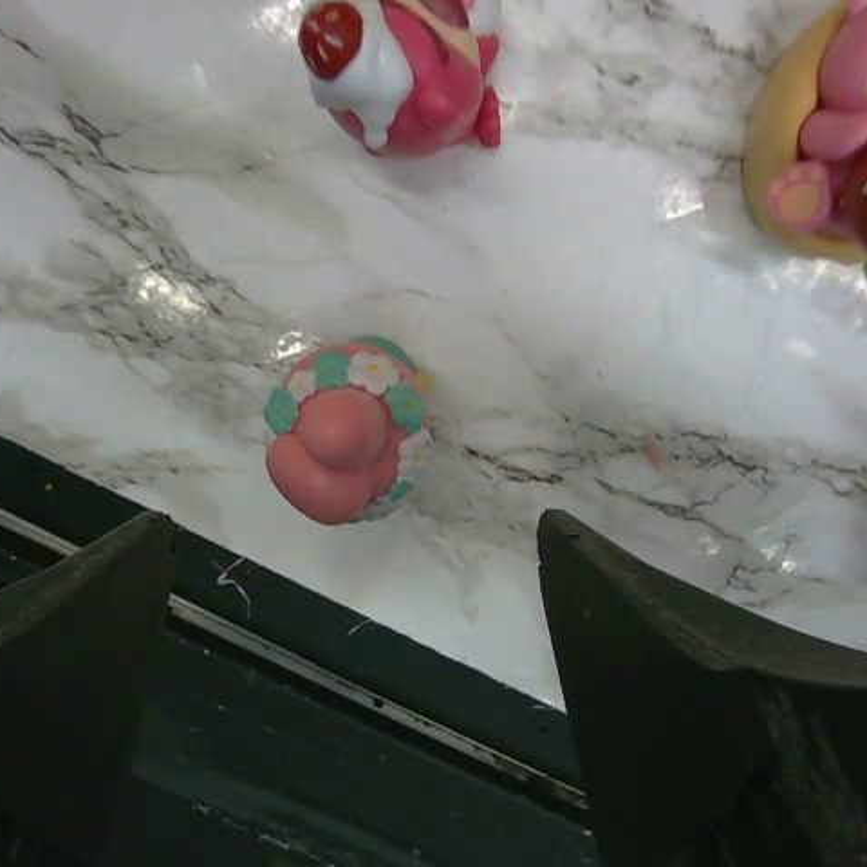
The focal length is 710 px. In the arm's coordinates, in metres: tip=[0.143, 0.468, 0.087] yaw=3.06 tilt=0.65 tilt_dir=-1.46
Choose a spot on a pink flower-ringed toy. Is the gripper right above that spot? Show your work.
Pink flower-ringed toy: pixel (344, 436)
Where the gripper would land: (360, 516)
Offset right in the picture ≈ -0.003 m
Offset up in the picture ≈ 0.019 m
Picture right, in the arm's axes = (cos(yaw), sin(yaw)) = (cos(3.06), sin(3.06)) = (-0.997, 0.082)
Picture up, in the arm's axes = (-sin(yaw), cos(yaw)) = (-0.082, -0.997)
Move = offset right * picture right + offset up * picture up = -0.003 * (-0.997, 0.082) + 0.019 * (-0.082, -0.997) = (0.001, -0.019) m
Target = tip + move = (0.143, 0.468) + (0.001, -0.019) = (0.144, 0.449) m
Length of the move = sqrt(0.001^2 + (-0.019)^2) = 0.019 m
Lined up (within 0.02 m)? 0.019 < 0.02, so yes
